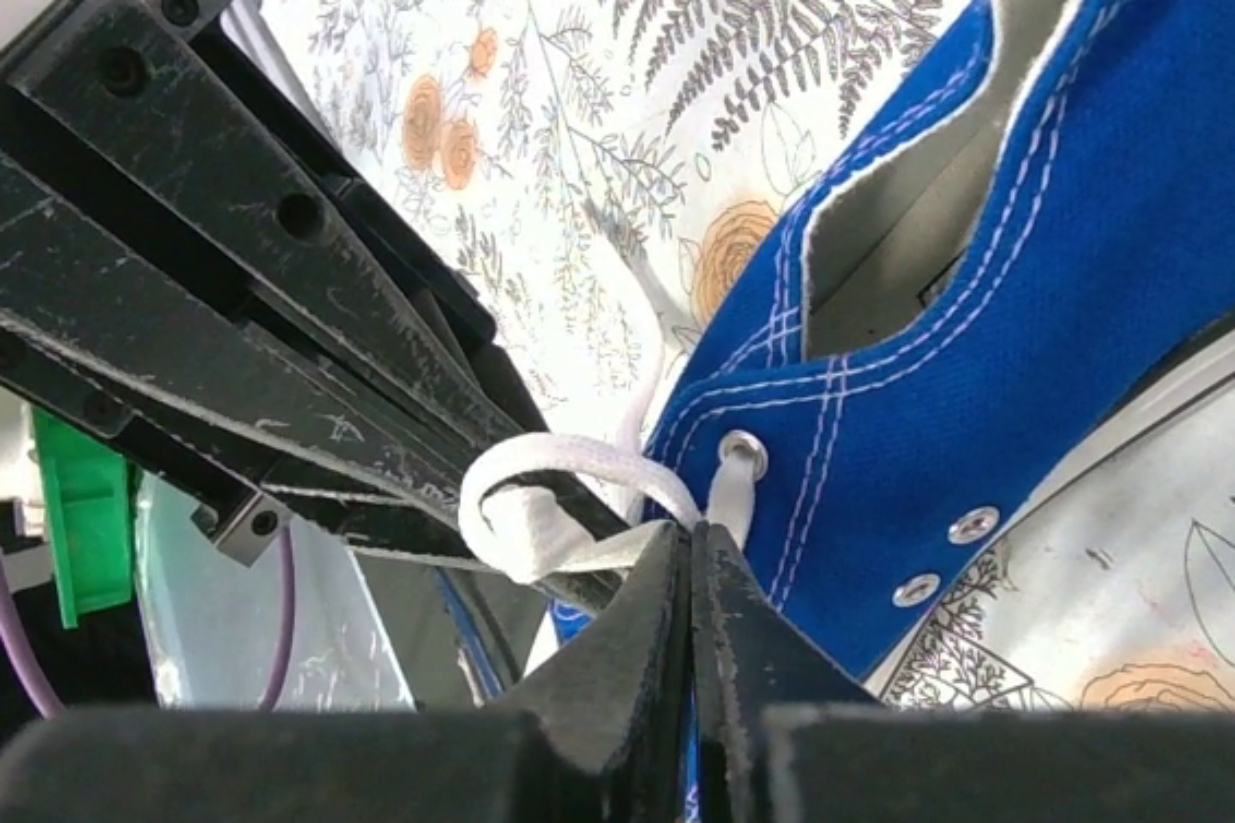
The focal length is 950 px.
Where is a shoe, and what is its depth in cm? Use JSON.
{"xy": [1102, 206], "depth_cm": 11.2}
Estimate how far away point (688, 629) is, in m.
0.105
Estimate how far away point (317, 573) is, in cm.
49.1
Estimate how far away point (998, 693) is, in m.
0.191
